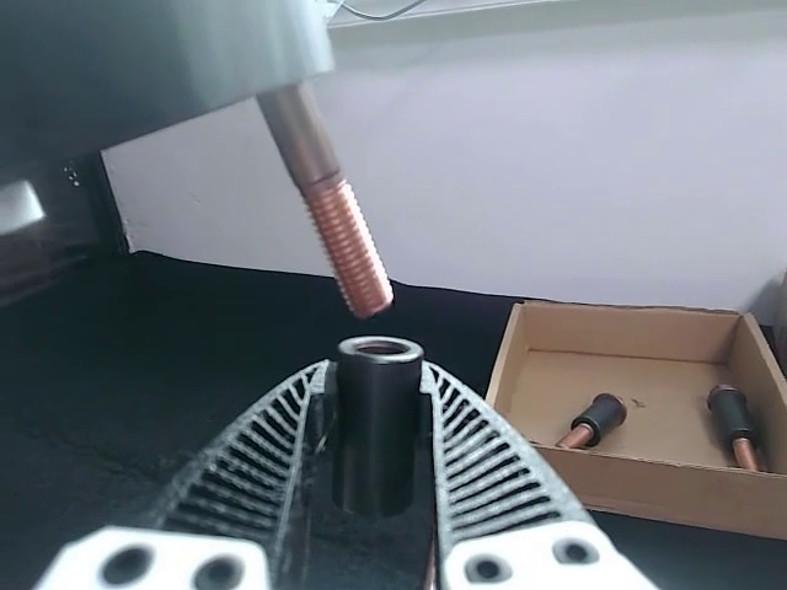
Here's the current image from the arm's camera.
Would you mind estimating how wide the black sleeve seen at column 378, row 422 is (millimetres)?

19

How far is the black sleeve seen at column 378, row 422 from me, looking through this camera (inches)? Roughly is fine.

5

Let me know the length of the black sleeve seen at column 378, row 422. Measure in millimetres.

41

